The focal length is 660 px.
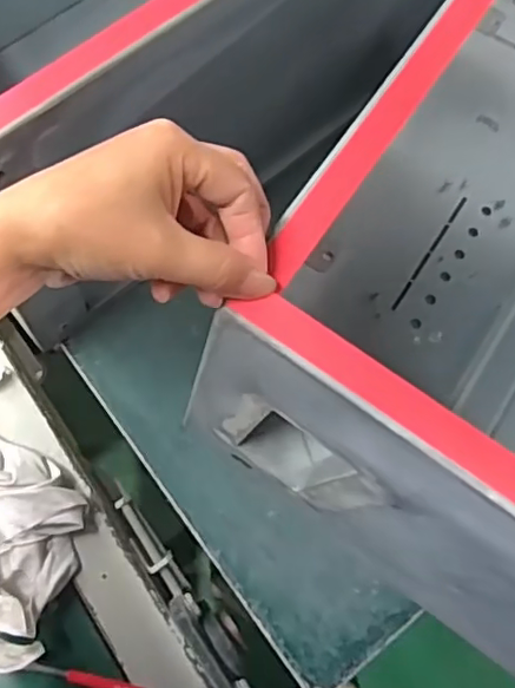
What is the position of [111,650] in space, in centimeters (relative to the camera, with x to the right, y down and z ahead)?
(-11.3, 22.2, 50.3)

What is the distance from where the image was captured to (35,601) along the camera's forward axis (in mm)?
484

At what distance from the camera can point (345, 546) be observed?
1.848ft

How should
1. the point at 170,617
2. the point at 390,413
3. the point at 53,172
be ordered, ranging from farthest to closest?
1. the point at 170,617
2. the point at 390,413
3. the point at 53,172

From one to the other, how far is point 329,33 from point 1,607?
1.568ft

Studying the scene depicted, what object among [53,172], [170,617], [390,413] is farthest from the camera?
[170,617]

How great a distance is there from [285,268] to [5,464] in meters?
0.32

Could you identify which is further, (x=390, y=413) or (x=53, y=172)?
(x=390, y=413)

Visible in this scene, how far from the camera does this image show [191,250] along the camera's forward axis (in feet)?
0.79

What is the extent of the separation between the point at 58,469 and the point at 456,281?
387 millimetres

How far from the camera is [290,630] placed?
1.763ft

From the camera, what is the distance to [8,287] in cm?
23.2

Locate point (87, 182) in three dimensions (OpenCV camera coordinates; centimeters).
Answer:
(-6.1, -5.8, 22.4)

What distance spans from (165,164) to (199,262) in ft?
0.12

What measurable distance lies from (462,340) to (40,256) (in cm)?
47.1

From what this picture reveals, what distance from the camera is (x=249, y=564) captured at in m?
0.55

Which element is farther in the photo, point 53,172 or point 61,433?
point 61,433

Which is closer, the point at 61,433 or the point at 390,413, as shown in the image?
the point at 390,413

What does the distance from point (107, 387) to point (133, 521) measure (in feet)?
0.37

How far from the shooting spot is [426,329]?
625mm

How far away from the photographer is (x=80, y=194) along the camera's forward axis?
223mm

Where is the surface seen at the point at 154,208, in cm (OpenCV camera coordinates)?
(-3.8, -4.9, 23.2)

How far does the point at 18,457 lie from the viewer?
50.2 cm
